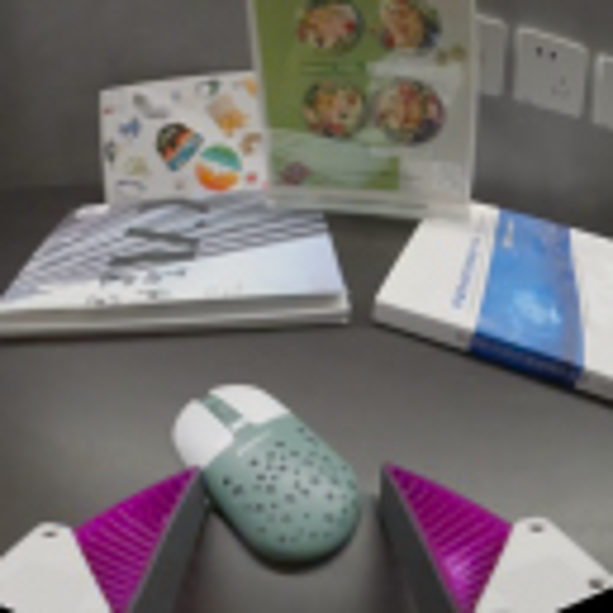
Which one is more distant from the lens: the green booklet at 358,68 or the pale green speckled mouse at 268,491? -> The green booklet.
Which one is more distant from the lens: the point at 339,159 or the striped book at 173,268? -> The point at 339,159.
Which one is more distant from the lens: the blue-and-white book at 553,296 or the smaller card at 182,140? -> The smaller card.
